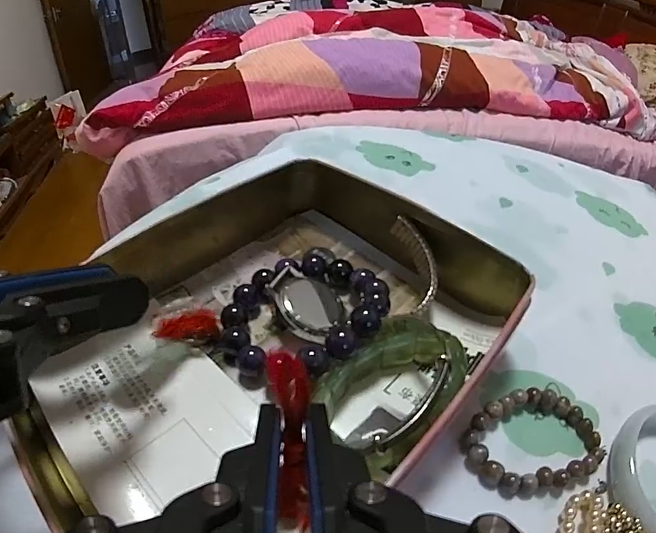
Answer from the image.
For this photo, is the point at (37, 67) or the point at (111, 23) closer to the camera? point at (37, 67)
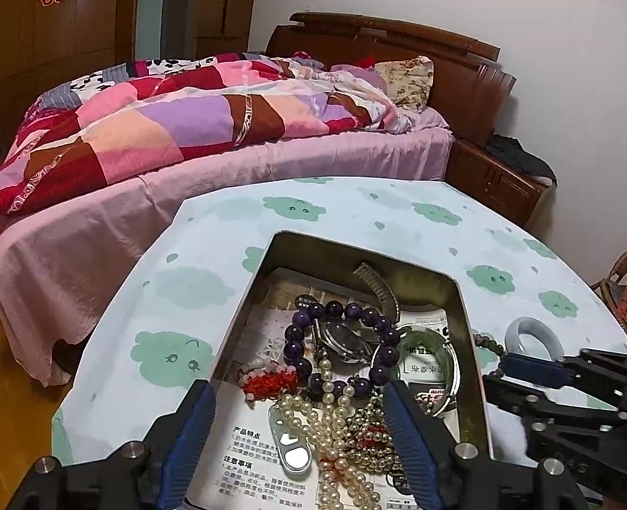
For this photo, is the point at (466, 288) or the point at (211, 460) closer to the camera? point at (211, 460)
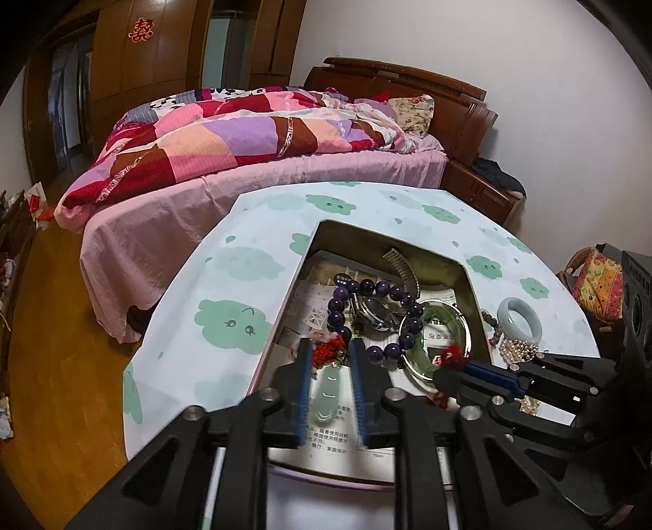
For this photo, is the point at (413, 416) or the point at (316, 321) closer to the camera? point at (413, 416)
